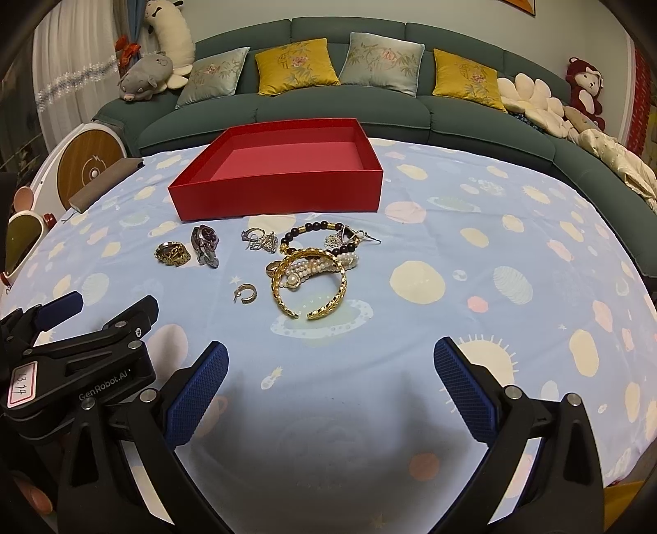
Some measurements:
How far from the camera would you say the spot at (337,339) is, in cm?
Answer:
17.0 centimeters
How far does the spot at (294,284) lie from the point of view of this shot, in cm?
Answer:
19.8 centimeters
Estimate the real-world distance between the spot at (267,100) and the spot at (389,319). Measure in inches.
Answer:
43.4 inches
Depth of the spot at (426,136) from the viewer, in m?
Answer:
0.861 meters
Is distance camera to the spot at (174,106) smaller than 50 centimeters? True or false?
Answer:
False
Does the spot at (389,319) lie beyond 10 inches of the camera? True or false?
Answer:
False
